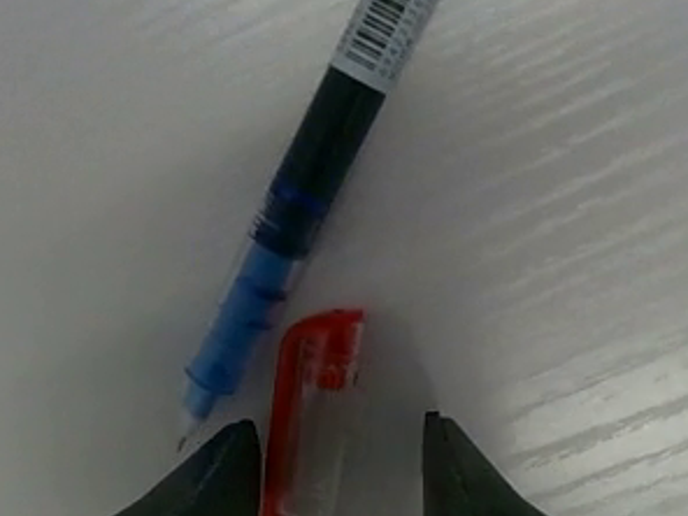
- For pixel column 468, row 496 and pixel column 684, row 101, which is farther from the camera?
- pixel column 684, row 101
- distance camera pixel column 270, row 226
- 13.8 centimetres
- More than 20 centimetres between the camera and pixel column 159, row 173? True or false?
- false
- Is pixel column 210, row 40 in excess of 20 centimetres from the lens? True or false?
- false
- How far from the camera would you say pixel column 45, row 310 is?
- 14.8 centimetres
